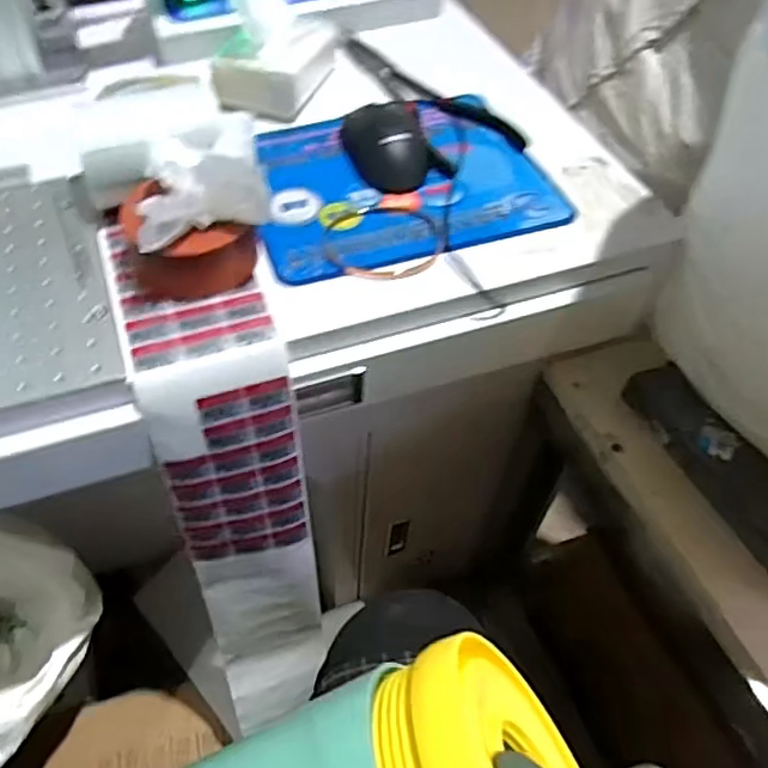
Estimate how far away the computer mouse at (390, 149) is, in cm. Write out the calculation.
Opposite edges: (384, 103), (384, 195)
Physical size across the view ≈ 8.3 cm
Size in pixels = 195 - 103 = 92 px
Focal length ≈ 680 px
Depth = focal length * physical size / size in pixels = 680 * 8.3 / 92 = 61.3 cm
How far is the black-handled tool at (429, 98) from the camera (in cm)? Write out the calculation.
Opposite edges: (343, 45), (528, 146)
Physical size across the view ≈ 21.0 cm
Size in pixels = sqrt((528 - 343)^2 + (146 - 45)^2) = 211 px
Depth = focal length * physical size / size in pixels = 680 * 21.0 / 211 = 67.7 cm
